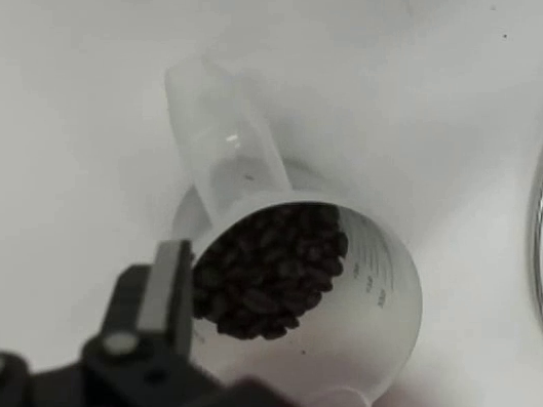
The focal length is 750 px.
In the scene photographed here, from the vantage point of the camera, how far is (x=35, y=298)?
0.314 metres

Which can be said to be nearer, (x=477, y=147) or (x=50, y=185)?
(x=50, y=185)

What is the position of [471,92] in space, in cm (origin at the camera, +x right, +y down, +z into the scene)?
(8.6, -4.8, 32.5)

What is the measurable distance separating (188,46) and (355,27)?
2.70 inches

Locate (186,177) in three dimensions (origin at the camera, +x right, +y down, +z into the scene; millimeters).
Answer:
(-35, -11, 310)

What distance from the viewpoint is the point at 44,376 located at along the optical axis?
115mm

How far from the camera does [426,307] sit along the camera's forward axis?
0.355m

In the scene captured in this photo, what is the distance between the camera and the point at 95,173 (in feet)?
0.991

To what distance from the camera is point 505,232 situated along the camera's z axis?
0.351 metres

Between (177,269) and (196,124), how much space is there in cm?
16.2

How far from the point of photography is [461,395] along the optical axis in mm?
376

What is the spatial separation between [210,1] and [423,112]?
0.103m

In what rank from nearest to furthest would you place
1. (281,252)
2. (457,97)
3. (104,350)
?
(104,350)
(281,252)
(457,97)

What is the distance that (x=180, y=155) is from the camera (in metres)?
0.306

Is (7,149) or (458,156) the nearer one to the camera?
(7,149)

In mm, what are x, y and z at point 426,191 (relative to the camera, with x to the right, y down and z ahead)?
(69, -6, 336)

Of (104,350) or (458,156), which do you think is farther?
(458,156)

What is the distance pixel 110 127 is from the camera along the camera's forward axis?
0.297 meters

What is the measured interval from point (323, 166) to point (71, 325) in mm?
127

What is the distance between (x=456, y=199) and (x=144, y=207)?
13.9 centimetres

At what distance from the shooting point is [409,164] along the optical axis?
1.083ft

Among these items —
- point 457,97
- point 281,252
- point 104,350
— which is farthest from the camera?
point 457,97

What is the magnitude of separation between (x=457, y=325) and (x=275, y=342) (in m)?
0.105
